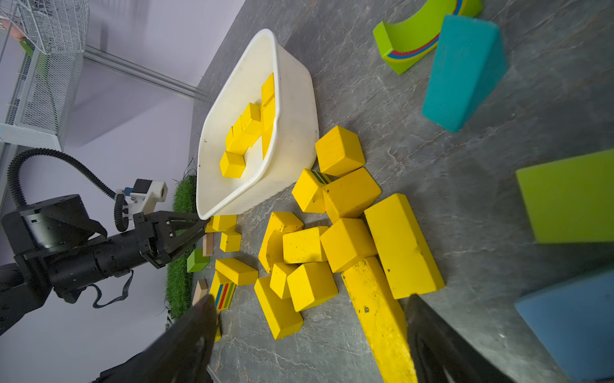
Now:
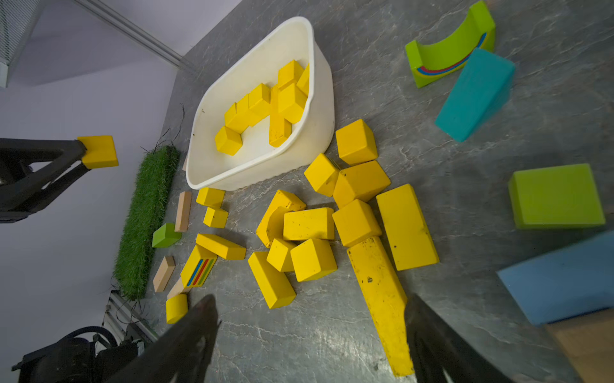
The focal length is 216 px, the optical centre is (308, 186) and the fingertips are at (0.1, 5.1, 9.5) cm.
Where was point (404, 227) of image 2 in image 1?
[395, 247]
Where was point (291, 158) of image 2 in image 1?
[276, 178]
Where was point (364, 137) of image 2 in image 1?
[341, 146]
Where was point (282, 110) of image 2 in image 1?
[267, 128]
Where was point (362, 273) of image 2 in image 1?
[358, 301]
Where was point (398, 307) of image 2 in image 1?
[399, 343]
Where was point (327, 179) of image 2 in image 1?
[313, 197]
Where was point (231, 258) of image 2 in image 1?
[242, 283]
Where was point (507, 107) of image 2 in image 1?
[510, 76]
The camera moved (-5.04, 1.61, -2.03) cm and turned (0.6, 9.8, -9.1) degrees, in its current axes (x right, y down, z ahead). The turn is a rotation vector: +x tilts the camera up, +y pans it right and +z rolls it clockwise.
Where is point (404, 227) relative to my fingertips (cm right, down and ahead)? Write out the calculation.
In image 1: (395, 247)
Lens distortion: small
Corrected for the turn = (395, 247) rotated by (-0.6, -9.8, 9.1) degrees = (345, 256)
Parallax in x = 345 - 404 = -59 px
Pixels from centre = 345 - 308 = 37 px
Depth = (focal length * move right - pixels from centre * move ahead) / parallax = (216 * (-5.04) - 37 * (-2.03)) / (-59) = (-1088.64 - (-75.11)) / (-59) = -1013.53 / (-59) = 17.2 cm
Right of the camera = (x - centre x) * depth / focal length = (404 - 308) * 17.2 / 216 = 7.6 cm
Down from the camera = (y - centre y) * depth / focal length = (227 - 186) * 17.2 / 216 = 3.3 cm
From the fingertips = (right, down, depth) - fingertips = (7.6, 3.3, 17.2) - (0.1, 5.1, 9.5) = (7.5, -1.8, 7.7) cm
Between the fingers? no
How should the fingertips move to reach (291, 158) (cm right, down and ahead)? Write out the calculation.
In image 1: (276, 178)
Lens distortion: small
Corrected for the turn = (276, 178) rotated by (-0.6, -9.8, 9.1) degrees = (239, 172)
Parallax in x = 239 - 291 = -52 px
Pixels from centre = 239 - 308 = -69 px
Depth = (focal length * move right - pixels from centre * move ahead) / parallax = (216 * (-5.04) - (-69) * (-2.03)) / (-52) = (-1088.64 - 140.07) / (-52) = -1228.71 / (-52) = 23.6 cm
Right of the camera ~ -1.8 cm
Down from the camera ~ -2.9 cm
From the fingertips = (right, down, depth) - fingertips = (-1.8, -2.9, 23.6) - (0.1, 5.1, 9.5) = (-1.9, -8.0, 14.1) cm
Between the fingers? no
